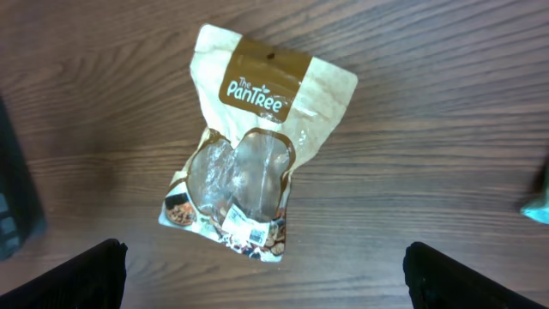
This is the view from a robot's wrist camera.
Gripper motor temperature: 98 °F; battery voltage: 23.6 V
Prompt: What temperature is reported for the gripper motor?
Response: 98 °F

Prompt: whats the distance to the small white label at (244, 227) from the gripper fingers
[cm] Roughly is fine. Number only.
Response: 20

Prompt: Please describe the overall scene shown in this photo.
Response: A white and brown printed pouch with clear window panels lies on a brown surface, viewed from above. Two dark gripper fingers are visible at the lower corners. A dark object is partly visible at the left edge, and a teal object is partly visible at the right edge.

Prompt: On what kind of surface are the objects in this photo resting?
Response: A brown wood-grain surface

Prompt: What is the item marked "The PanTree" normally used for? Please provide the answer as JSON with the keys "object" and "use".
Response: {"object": "printed pouch", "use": "packaging and storing food"}

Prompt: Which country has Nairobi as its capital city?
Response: Kenya

